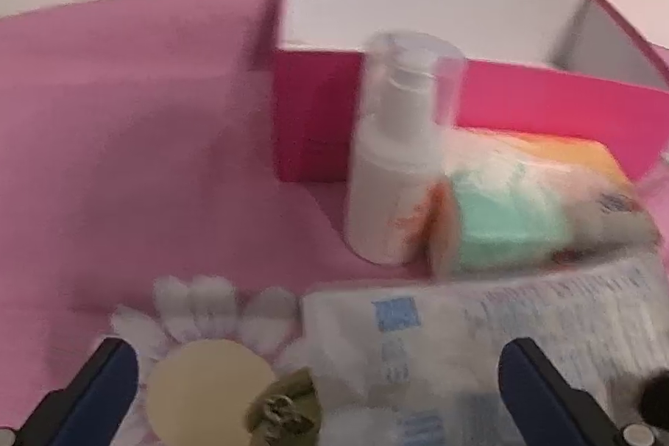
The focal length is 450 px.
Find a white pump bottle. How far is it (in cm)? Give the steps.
Location: (401, 168)
Edge pixels: (351, 139), (445, 157)
Size in the image = √((445 − 351)² + (157 − 139)²) = 96 px
Real size ≈ 4.4 cm
Depth = focal length × real size / size in the image = 450 × 4.4 / 96 = 20.6 cm
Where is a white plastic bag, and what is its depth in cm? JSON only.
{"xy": [482, 389], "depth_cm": 11.6}
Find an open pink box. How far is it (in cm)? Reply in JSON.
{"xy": [482, 110], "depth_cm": 23.3}
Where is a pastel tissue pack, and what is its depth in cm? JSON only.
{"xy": [533, 205], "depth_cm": 19.5}
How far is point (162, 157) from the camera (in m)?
0.295
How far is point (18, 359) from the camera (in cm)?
18.5
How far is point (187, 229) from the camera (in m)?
0.249
